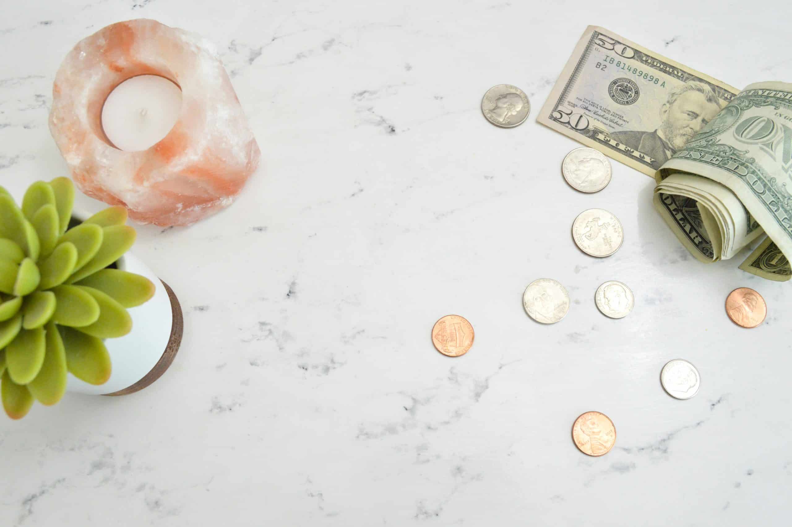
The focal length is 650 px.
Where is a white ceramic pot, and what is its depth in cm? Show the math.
Location: (142, 340)
Edge pixels: (124, 394), (154, 275)
Size in pixels = √((154 - 124)² + (394 - 275)²) = 123 px
Actual size ≈ 4.9 cm
Distance = focal length × actual size / size in pixels = 650 × 4.9 / 123 = 25.9 cm
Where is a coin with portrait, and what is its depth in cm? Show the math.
Location: (597, 232)
Edge pixels: (574, 221), (621, 244)
Size in pixels = √((621 - 574)² + (244 - 221)²) = 52 px
Actual size ≈ 2.5 cm
Distance = focal length × actual size / size in pixels = 650 × 2.5 / 52 = 31.2 cm
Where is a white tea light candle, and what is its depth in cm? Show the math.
Location: (141, 112)
Edge pixels: (108, 138), (175, 84)
Size in pixels = √((175 - 108)² + (138 - 84)²) = 86 px
Actual size ≈ 3.8 cm
Distance = focal length × actual size / size in pixels = 650 × 3.8 / 86 = 28.7 cm
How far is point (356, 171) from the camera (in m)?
0.33
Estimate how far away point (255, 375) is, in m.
0.30
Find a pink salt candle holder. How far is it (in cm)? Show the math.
Location: (184, 149)
Edge pixels: (78, 43), (230, 203)
Size in pixels = √((230 - 78)² + (203 - 43)²) = 221 px
Actual size ≈ 9.4 cm
Distance = focal length × actual size / size in pixels = 650 × 9.4 / 221 = 27.6 cm
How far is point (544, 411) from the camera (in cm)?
30.1
